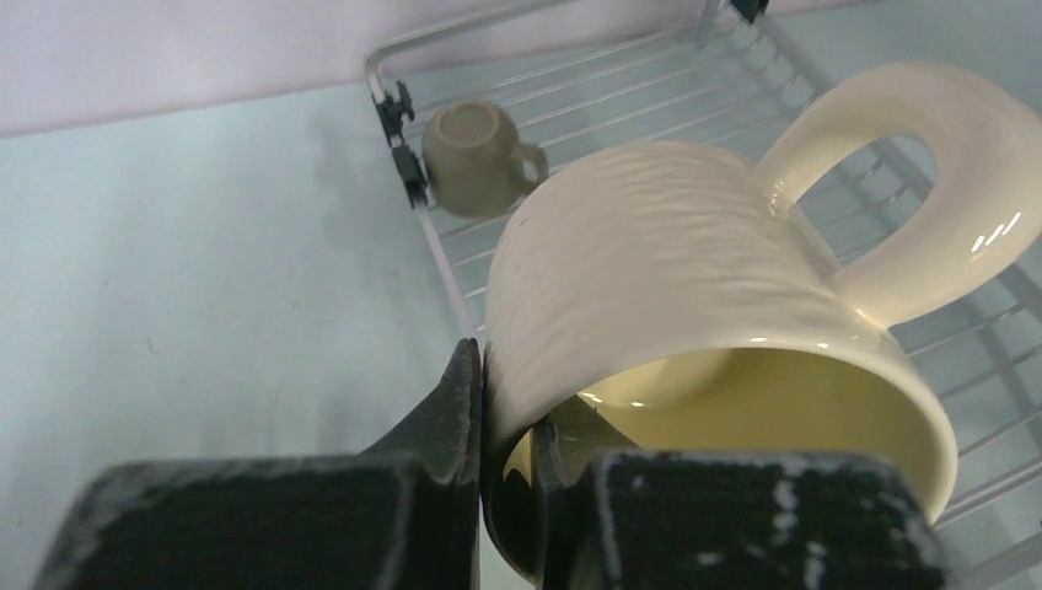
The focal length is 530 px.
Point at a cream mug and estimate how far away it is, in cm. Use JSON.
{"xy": [682, 310], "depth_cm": 8.6}
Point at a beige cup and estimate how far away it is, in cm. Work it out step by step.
Position in the image: (476, 153)
Endpoints: (436, 199), (514, 123)
Span in pixels = sqrt((514 - 436)**2 + (199 - 123)**2) = 109 px
True span ~ 6.9 cm
Depth = focal length * true span / span in pixels = 530 * 6.9 / 109 = 33.6 cm
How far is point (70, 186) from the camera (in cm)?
44.2
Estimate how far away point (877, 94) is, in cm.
9.8
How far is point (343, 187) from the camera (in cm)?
42.9
